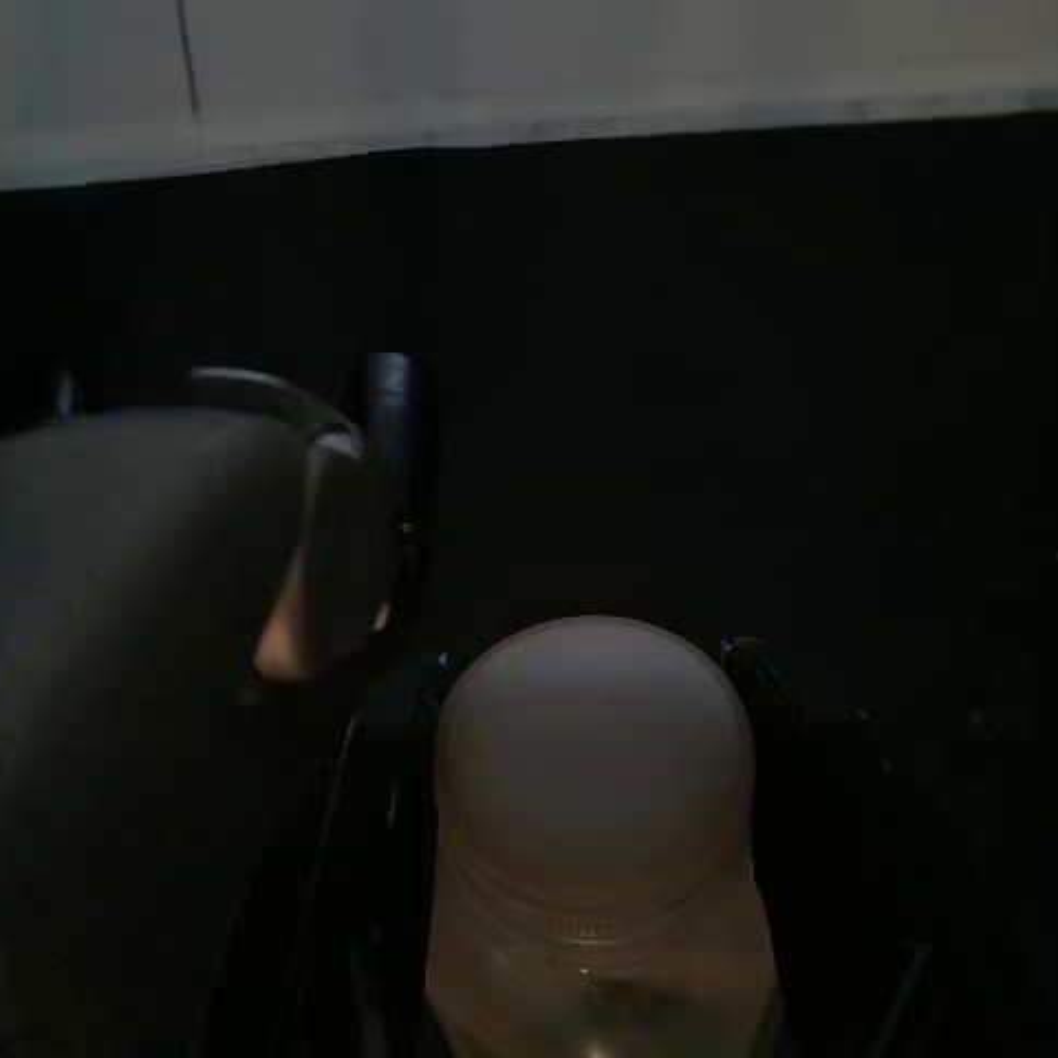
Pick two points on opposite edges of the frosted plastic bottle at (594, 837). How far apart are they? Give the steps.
Real size ~ 3.0 cm
Edge pixels: (441, 837), (746, 837)
Size in pixels = 746 - 441 = 305 px
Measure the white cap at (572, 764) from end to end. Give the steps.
Real size ~ 3.2 cm
Edge pixels: (439, 764), (752, 764)
Size in pixels = 752 - 439 = 313 px
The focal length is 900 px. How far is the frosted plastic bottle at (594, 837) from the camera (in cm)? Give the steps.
Depth = focal length * real size / size in pixels = 900 * 3.0 / 305 = 8.9 cm
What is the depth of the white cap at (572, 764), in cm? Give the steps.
Depth = focal length * real size / size in pixels = 900 * 3.2 / 313 = 9.2 cm
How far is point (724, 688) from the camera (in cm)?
9.7
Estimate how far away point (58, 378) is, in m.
0.616
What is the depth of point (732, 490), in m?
0.627
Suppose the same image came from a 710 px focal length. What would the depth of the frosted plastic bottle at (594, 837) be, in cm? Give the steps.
Depth = focal length * real size / size in pixels = 710 * 3.0 / 305 = 7.0 cm
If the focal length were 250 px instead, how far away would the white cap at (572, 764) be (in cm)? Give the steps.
Depth = focal length * real size / size in pixels = 250 * 3.2 / 313 = 2.6 cm
